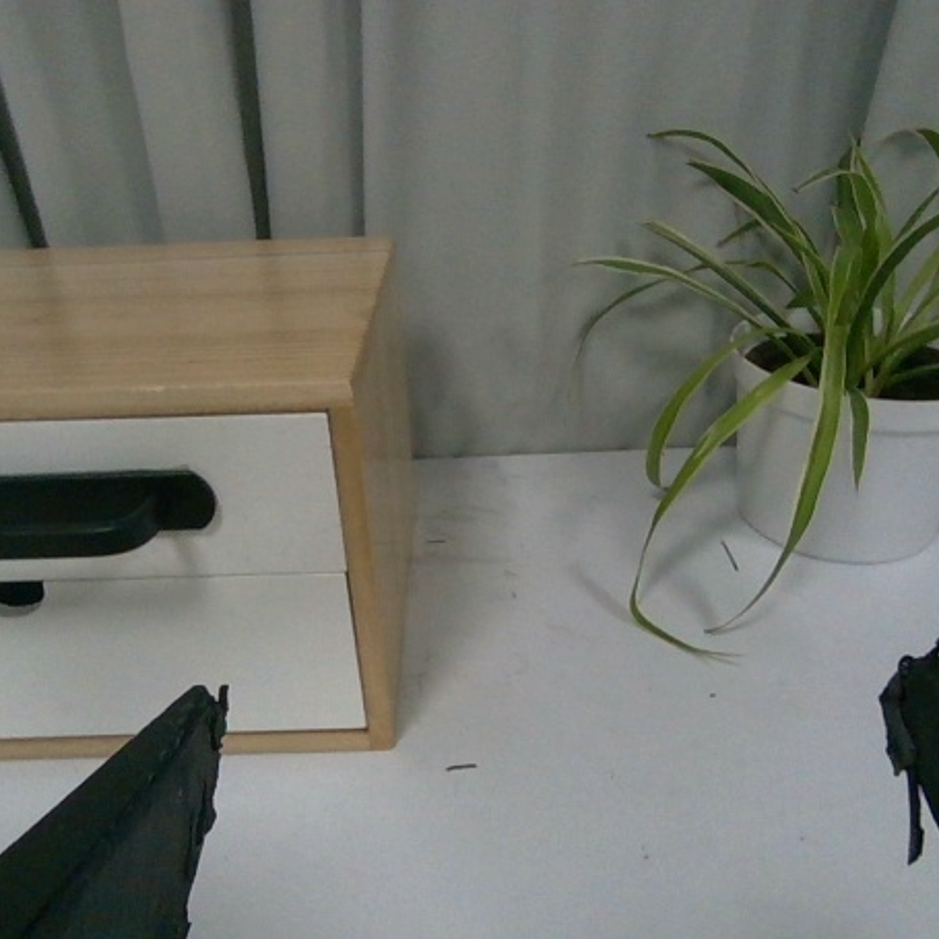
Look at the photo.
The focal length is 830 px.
After a vertical cut through the gripper's center, which piece, left or right, should I keep to hold on to the potted spider plant?
A: left B: right
=> B
A crop window starts centred on the image; to bring it closer to the potted spider plant, should it slide right or left?
A: left B: right
=> B
